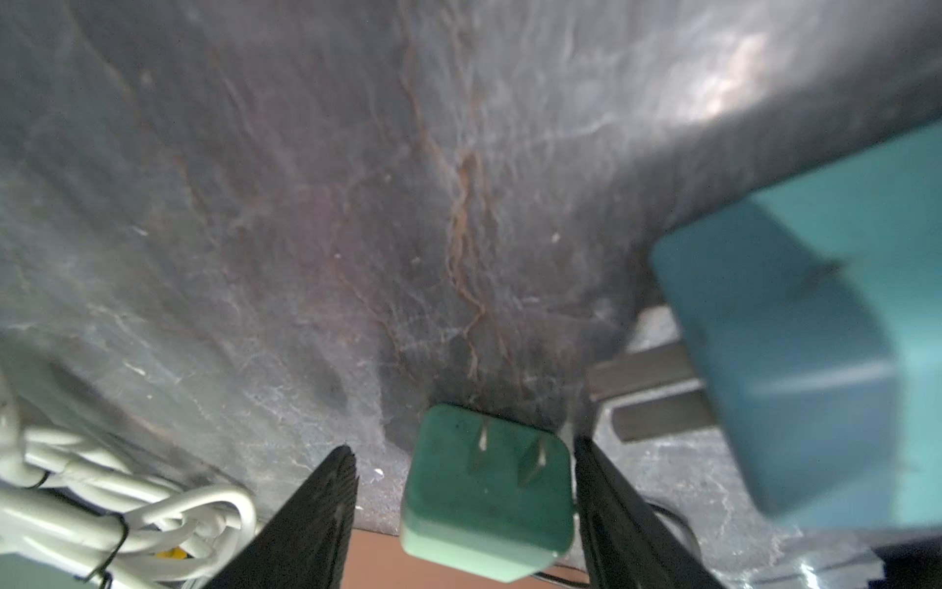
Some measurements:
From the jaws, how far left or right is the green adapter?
5 mm right
